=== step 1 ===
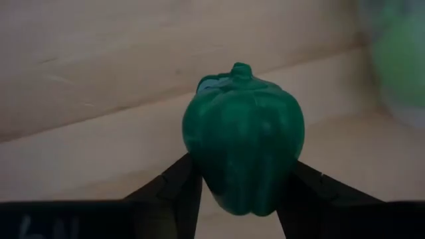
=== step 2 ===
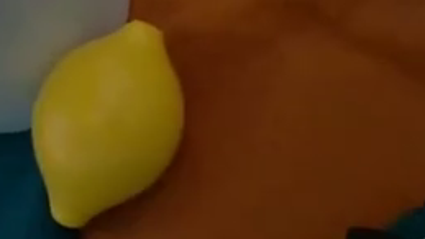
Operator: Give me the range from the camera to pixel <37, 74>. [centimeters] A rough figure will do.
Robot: 16 centimetres.
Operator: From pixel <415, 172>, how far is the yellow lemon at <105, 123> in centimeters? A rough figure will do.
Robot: 8 centimetres.
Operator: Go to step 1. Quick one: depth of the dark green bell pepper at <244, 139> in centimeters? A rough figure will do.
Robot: 7 centimetres.
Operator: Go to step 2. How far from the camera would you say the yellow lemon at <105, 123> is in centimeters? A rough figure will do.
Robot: 14 centimetres.
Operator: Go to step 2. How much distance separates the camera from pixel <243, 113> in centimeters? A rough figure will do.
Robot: 16 centimetres.
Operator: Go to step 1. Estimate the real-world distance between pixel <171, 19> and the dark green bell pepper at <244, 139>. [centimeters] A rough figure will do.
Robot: 13 centimetres.
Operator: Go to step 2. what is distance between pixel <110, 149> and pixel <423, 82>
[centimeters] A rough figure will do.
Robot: 8 centimetres.
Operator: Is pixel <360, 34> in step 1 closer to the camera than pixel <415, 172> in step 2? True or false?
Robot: False.
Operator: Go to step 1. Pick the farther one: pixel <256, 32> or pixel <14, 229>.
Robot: Pixel <256, 32>.
